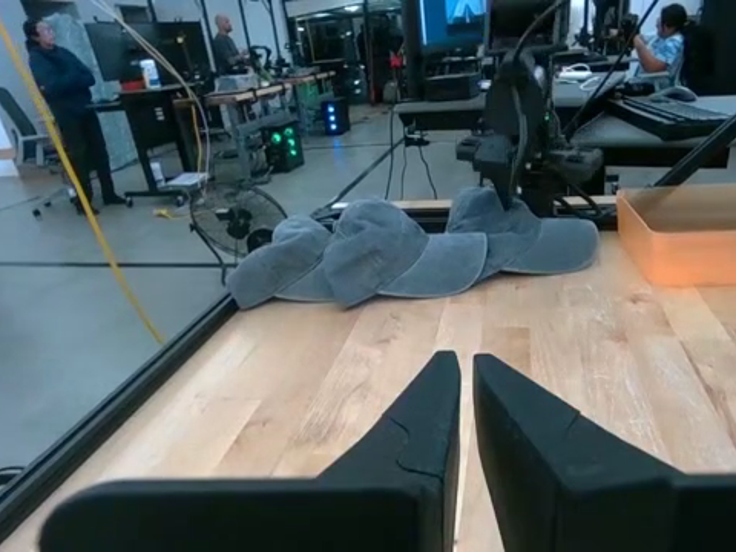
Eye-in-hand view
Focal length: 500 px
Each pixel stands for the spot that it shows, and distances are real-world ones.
[request] Report the point-to-point distance between the point at (637, 451) and the point at (238, 83).
[reply] The point at (637, 451) and the point at (238, 83) sit about 529 cm from each other.
[request] Camera-to-point at (23, 313) range?
[reply] The depth of the point at (23, 313) is 282 cm.
[request] Is distance camera to the point at (238, 83) smaller than 200 cm? Write 1 for yes and 0 for no.
[reply] 0
[request] Which has the larger distance to the camera, the point at (181, 298) or the point at (22, 115)?
[reply] Of the point at (181, 298) and the point at (22, 115), the more distant from the viewpoint is the point at (22, 115).
